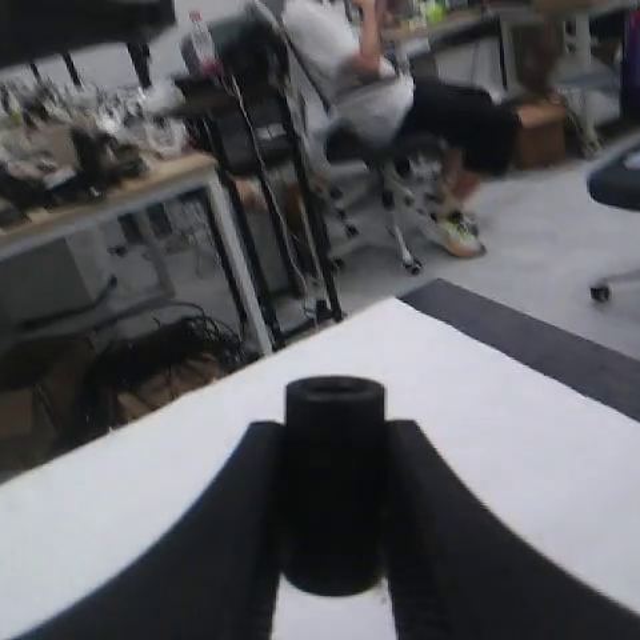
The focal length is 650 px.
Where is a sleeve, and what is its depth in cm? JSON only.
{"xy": [334, 502], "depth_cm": 10.5}
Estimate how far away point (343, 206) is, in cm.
314.2
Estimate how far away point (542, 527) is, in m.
0.466
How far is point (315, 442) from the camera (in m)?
0.105
